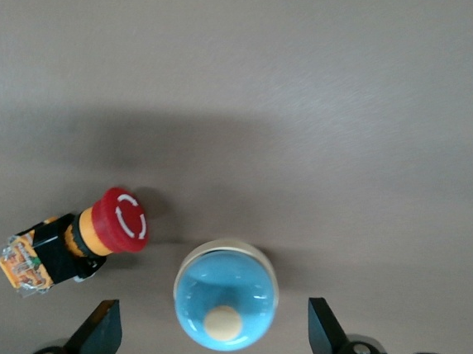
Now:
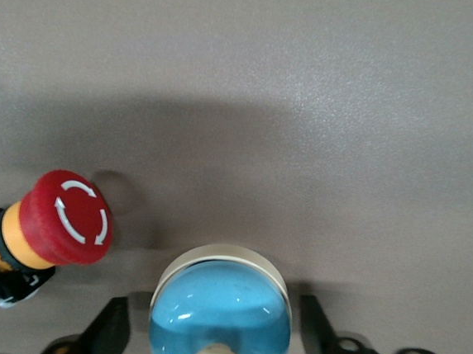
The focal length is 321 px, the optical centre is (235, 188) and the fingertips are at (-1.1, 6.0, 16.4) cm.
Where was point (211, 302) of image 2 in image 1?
[220, 280]
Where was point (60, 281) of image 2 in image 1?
[109, 267]
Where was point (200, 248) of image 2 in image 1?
[211, 243]
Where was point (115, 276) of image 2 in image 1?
[149, 262]
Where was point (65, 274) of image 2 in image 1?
[113, 261]
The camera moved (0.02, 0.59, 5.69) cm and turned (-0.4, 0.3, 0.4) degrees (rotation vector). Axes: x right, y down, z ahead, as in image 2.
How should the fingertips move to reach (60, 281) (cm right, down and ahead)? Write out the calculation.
Same point in image 1: (109, 267)
Lens distortion: small
With the camera's turn undone = (109, 267) rotated by (0.4, -0.3, -0.4) degrees = (108, 266)
Parallax in x = 108 - 60 = 48 px
Pixels from centre = 108 - 235 = -127 px
Depth = (focal length * move right - pixels from centre * move ahead) / parallax = (321 * 0.02 - (-127) * 5.69) / 48 = (6.42 - (-722.63)) / 48 = 729.05 / 48 = 15.2 cm
Right of the camera = (x - centre x) * depth / focal length = (60 - 235) * 15.2 / 321 = -8.3 cm
Down from the camera = (y - centre y) * depth / focal length = (281 - 188) * 15.2 / 321 = 4.4 cm
Offset = (right, down, depth) - fingertips = (-8.3, 4.4, 15.2) - (-1.1, 6.0, 16.4) = (-7.2, -1.6, -1.2) cm
Is that point where the fingertips would close? no
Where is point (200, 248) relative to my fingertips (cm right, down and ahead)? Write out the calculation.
Same point in image 1: (211, 243)
Lens distortion: small
With the camera's turn undone = (211, 243) rotated by (0.4, -0.3, -0.4) degrees = (210, 241)
Parallax in x = 210 - 200 = 10 px
Pixels from centre = 210 - 235 = -25 px
Depth = (focal length * move right - pixels from centre * move ahead) / parallax = (321 * 0.02 - (-25) * 5.69) / 10 = (6.42 - (-142.25)) / 10 = 148.67 / 10 = 14.9 cm
Right of the camera = (x - centre x) * depth / focal length = (200 - 235) * 14.9 / 321 = -1.6 cm
Down from the camera = (y - centre y) * depth / focal length = (248 - 188) * 14.9 / 321 = 2.8 cm
Offset = (right, down, depth) - fingertips = (-1.6, 2.8, 14.9) - (-1.1, 6.0, 16.4) = (-0.5, -3.2, -1.5) cm
Is that point where the fingertips would close? no
